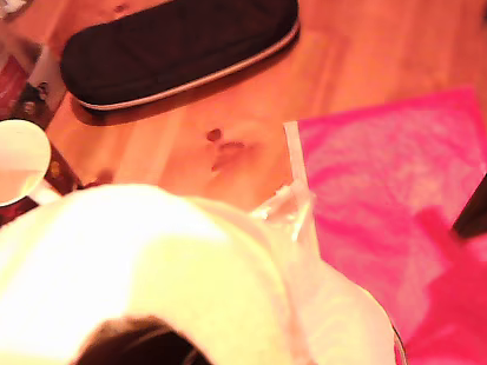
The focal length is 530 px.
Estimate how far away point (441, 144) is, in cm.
47.0
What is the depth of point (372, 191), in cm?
46.6
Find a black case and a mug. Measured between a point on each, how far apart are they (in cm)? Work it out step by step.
Black case: pixel (190, 41), depth ≈ 50.6 cm
Mug: pixel (12, 168), depth ≈ 46.0 cm
Gap in the image plane ≈ 19.6 cm
Depth gap = 50.6 − 46.0 = 4.6 cm
Distance = √(gap in the image plane² + depth gap²) = √(19.6² + 4.6²) = 20.1 cm
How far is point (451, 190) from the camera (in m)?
0.453
